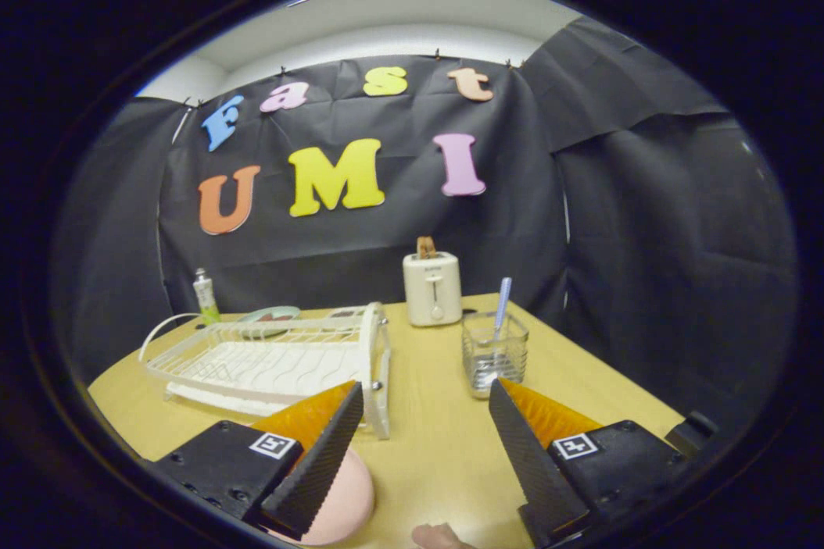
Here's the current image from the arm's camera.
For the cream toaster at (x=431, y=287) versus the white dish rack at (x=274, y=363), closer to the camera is the white dish rack.
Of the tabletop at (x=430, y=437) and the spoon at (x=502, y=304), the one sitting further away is the spoon.
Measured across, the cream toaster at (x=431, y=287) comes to 11.7 centimeters.
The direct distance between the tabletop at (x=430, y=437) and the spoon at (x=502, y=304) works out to 20.7 centimeters.
